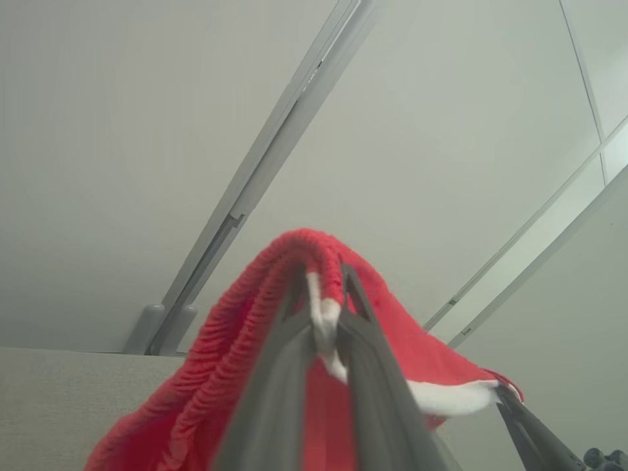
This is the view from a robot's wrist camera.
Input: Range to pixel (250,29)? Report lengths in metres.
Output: about 0.453 m
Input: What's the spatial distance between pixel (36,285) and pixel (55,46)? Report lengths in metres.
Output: about 0.373 m
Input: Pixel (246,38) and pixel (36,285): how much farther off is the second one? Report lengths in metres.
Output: about 0.085 m
